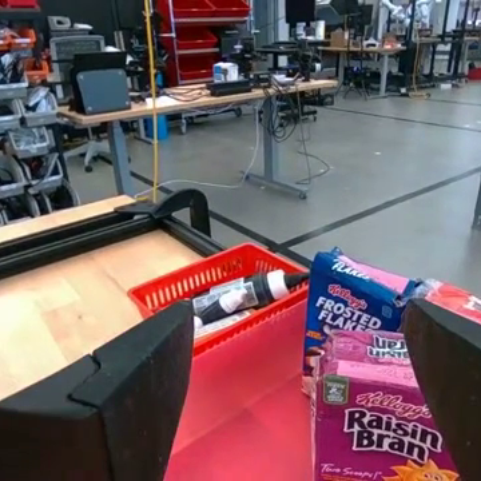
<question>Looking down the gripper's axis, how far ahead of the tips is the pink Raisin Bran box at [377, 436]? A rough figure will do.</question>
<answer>7 centimetres</answer>
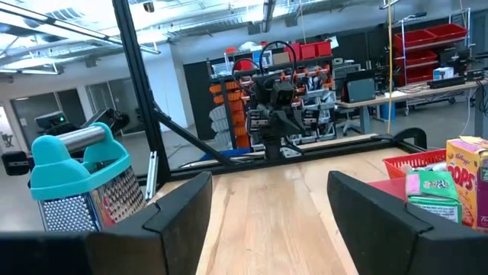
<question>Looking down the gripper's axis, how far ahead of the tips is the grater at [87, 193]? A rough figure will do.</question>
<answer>14 centimetres</answer>
